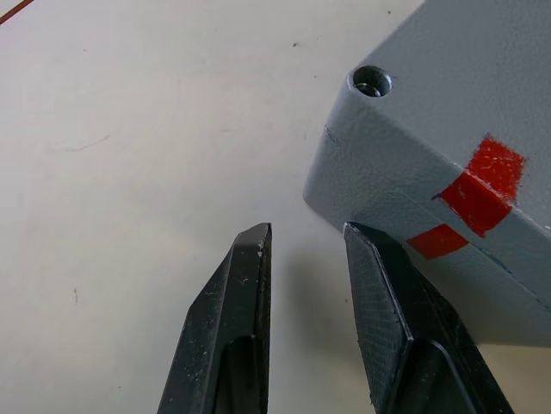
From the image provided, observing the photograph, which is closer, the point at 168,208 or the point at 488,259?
the point at 488,259

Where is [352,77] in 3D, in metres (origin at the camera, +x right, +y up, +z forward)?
(0.014, 0.024, 0.063)

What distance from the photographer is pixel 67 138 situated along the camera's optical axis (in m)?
0.115

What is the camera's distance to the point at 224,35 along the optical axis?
138mm

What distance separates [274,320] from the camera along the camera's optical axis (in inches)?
3.79

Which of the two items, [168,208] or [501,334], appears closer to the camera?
[501,334]

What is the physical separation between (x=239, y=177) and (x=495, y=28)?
7.8cm

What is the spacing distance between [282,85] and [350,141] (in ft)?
0.224

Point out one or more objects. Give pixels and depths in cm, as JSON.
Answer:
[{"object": "pale bench", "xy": [129, 129], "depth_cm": 11.9}]

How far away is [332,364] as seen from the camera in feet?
0.295

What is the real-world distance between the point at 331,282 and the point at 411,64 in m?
0.063

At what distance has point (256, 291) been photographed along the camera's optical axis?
6.7 centimetres

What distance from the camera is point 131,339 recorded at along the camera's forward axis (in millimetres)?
93

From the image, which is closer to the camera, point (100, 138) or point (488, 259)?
point (488, 259)

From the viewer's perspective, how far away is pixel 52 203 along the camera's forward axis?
106 millimetres

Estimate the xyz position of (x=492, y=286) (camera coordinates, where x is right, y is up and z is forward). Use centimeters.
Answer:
(4.7, -1.7, 7.2)

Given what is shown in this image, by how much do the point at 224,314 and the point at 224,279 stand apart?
10 mm

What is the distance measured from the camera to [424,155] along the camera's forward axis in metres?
0.060
